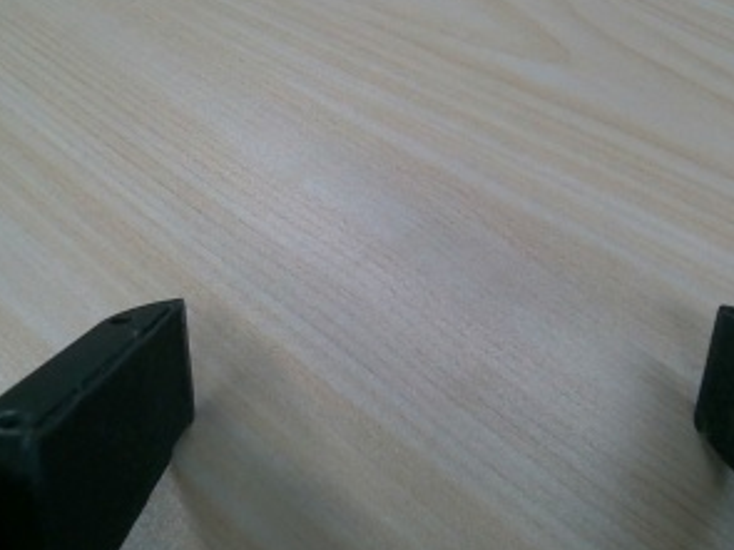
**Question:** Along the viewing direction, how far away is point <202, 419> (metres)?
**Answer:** 0.099 metres

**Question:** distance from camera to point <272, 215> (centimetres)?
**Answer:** 11.9 centimetres

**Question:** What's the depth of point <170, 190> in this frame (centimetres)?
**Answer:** 12.3 centimetres

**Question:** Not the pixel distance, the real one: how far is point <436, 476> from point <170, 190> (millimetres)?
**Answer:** 84 millimetres

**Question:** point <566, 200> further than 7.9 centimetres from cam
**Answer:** yes

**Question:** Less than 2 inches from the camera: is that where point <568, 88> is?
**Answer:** no

